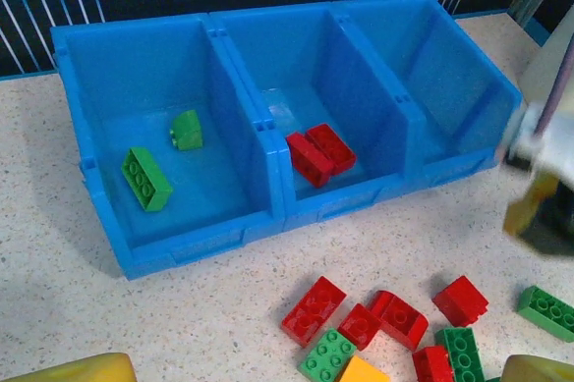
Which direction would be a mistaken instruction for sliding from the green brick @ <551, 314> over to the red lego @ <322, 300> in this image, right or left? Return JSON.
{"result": "right"}
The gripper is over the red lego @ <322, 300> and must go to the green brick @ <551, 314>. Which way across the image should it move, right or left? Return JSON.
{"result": "right"}
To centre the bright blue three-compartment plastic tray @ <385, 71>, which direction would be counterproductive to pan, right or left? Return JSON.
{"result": "left"}
